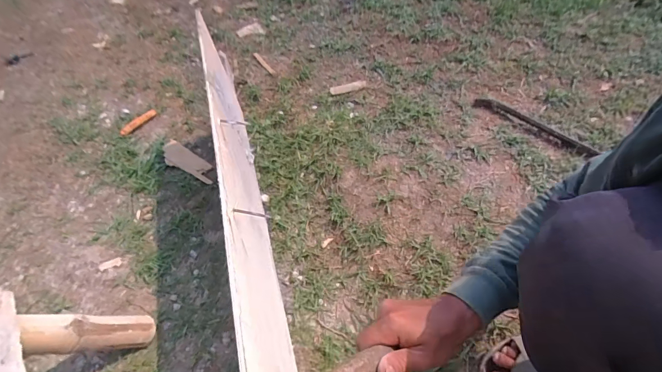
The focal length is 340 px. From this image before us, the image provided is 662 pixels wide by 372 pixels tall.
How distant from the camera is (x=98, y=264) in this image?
2.476 feet

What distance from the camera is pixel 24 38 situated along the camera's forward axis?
138.7 cm

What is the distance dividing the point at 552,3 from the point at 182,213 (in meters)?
1.220

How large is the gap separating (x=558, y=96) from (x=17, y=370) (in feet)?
3.550

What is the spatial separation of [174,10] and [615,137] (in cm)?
155.2

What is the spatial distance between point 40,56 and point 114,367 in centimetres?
123.1

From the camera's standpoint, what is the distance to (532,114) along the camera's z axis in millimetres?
786

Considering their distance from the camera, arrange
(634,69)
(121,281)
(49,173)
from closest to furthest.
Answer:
(121,281) < (634,69) < (49,173)

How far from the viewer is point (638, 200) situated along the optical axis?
0.682 feet

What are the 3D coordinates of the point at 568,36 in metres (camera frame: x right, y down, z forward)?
(0.660, -0.414, 0.949)

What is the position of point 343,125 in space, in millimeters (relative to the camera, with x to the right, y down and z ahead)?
(32, -154, 863)

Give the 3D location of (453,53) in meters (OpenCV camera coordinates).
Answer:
(0.333, -0.362, 0.933)

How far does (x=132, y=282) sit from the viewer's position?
0.733m

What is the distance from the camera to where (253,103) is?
99.5cm

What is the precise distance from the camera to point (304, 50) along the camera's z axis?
107.2 cm

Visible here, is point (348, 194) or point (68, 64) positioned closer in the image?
point (348, 194)

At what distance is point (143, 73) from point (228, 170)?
2.913 ft

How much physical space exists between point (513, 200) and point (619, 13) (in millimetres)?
809

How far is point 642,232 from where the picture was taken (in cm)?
19.5

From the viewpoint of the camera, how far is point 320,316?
649mm

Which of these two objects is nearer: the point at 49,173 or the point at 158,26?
the point at 49,173

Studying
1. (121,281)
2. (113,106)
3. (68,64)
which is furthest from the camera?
(68,64)
